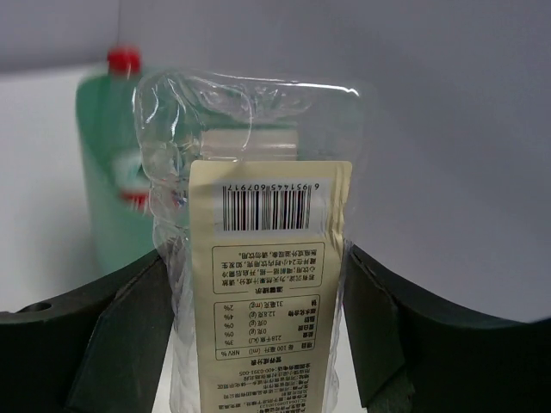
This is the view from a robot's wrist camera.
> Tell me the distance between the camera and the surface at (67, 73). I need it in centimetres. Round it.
Maybe 65 cm.
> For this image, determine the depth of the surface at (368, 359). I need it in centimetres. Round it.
Depth: 10 cm.
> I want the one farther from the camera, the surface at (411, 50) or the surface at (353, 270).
It's the surface at (411, 50).
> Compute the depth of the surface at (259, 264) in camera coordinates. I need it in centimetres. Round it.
Around 11 cm.
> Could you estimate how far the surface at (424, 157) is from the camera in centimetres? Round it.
The surface at (424, 157) sits about 45 cm away.
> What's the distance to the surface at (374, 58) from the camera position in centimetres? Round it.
44 cm, roughly.
